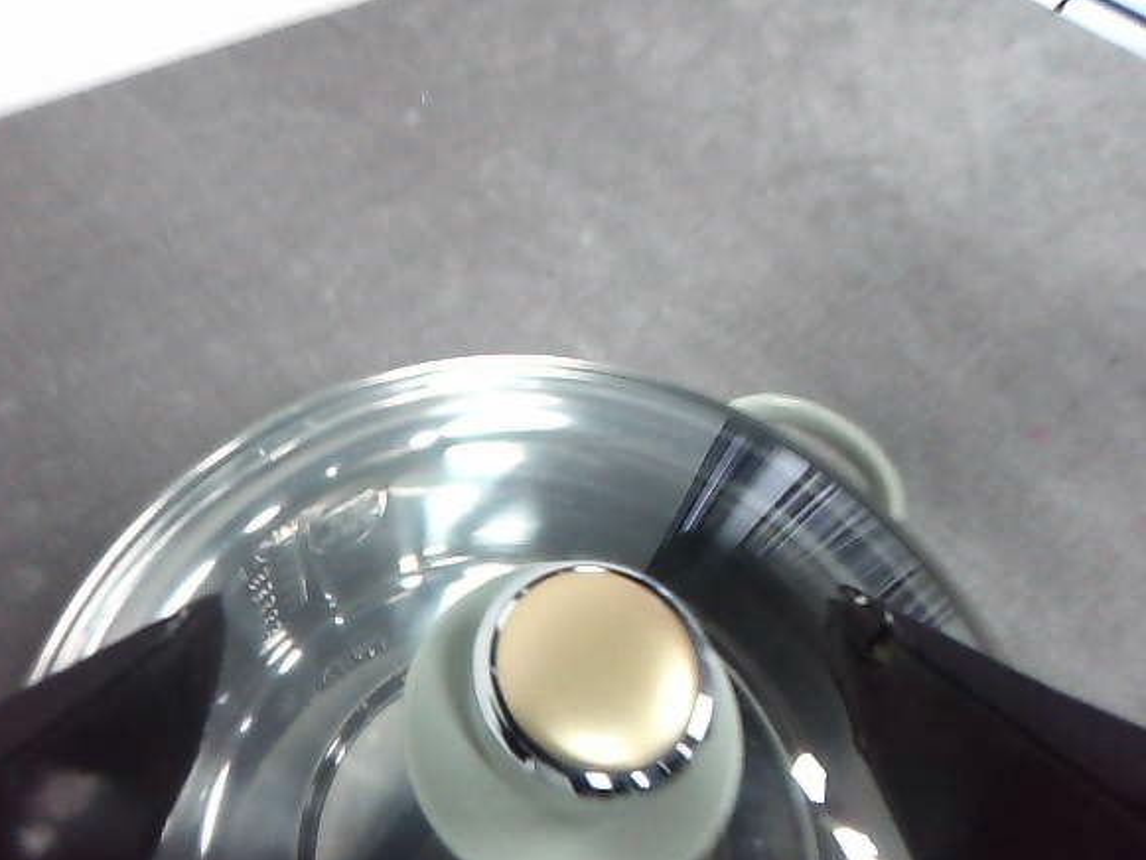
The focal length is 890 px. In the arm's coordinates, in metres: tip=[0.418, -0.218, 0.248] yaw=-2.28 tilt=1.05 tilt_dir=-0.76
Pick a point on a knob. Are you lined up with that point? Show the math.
Knob: at (598, 675)
Going straight down, the gripper lands at: (509, 728)
Error right in the image ≈ 0.016 m
Error up in the image ≈ 0.010 m
Image right, in the arm's axes = (cos(yaw), sin(yaw)) = (cos(-2.28), sin(-2.28)) = (-0.651, -0.759)
Image up, in the arm's axes = (-sin(yaw), cos(yaw)) = (0.759, -0.651)
Move = error right · image right + error up · image up = 0.016 · (-0.651, -0.759) + 0.010 · (0.759, -0.651) = (-0.003, -0.019) m
Goal = tip + move = (0.418, -0.218) + (-0.003, -0.019) = (0.415, -0.237) m
Length of the move = √((-0.003)² + (-0.019)²) = 0.019 m
Lined up (within 0.02 m)? 0.019 < 0.02, so yes
